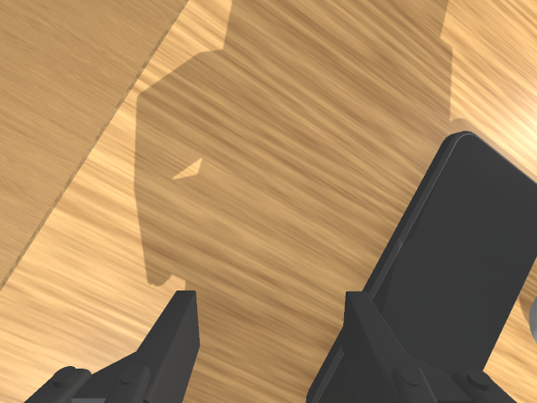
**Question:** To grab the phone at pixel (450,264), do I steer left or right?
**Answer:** right

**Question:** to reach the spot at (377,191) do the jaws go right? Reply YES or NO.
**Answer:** YES

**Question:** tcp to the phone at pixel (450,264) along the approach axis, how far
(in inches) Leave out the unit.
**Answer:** 1.0

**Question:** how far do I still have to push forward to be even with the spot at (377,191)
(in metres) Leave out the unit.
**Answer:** 0.035

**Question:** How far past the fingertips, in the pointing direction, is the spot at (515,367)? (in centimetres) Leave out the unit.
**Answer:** 2.8

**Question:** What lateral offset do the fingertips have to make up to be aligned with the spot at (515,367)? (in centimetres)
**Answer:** right: 12.1

